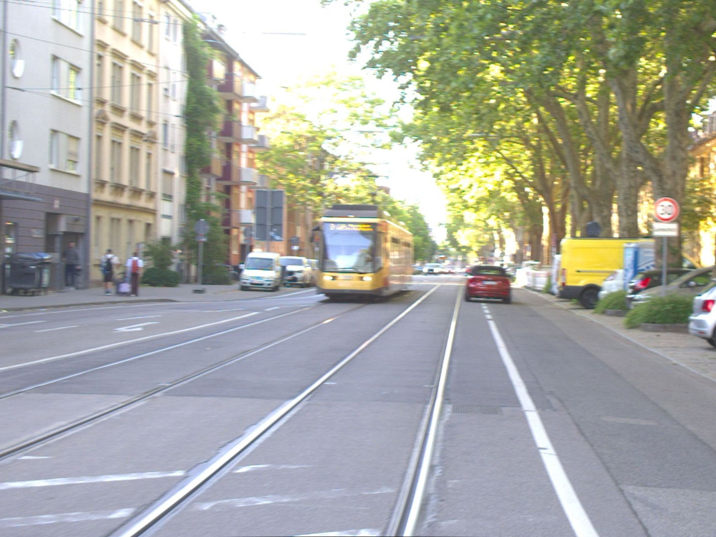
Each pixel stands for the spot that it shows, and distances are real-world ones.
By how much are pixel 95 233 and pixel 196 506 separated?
53.5 meters

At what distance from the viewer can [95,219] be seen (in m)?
61.5

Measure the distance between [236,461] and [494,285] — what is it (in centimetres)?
4650

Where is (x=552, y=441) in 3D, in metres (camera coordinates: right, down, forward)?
(1.73, 1.52, 13.61)

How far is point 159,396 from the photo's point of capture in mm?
16718

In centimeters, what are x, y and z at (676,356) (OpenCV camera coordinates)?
(580, 160, 2799)

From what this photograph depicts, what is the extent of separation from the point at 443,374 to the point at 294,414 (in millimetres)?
6107

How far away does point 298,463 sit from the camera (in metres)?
11.6

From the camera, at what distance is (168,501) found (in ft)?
31.8

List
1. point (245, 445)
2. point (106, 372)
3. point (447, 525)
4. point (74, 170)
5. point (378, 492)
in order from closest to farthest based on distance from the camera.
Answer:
point (447, 525) → point (378, 492) → point (245, 445) → point (106, 372) → point (74, 170)

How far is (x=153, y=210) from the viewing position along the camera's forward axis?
72.7m

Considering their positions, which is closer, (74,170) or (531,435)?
(531,435)

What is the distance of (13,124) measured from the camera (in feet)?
165

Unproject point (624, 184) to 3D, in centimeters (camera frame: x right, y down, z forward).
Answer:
(1170, -367, 6746)

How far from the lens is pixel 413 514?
9.49 m

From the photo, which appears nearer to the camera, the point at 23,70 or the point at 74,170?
the point at 23,70

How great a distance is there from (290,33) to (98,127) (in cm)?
1379

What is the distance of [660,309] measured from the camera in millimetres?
36640

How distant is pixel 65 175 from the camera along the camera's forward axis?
56951 millimetres

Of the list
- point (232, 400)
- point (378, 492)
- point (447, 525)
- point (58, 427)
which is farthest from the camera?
point (232, 400)

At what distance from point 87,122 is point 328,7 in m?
13.9

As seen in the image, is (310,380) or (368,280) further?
(368,280)

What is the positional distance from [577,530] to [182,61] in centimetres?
7139
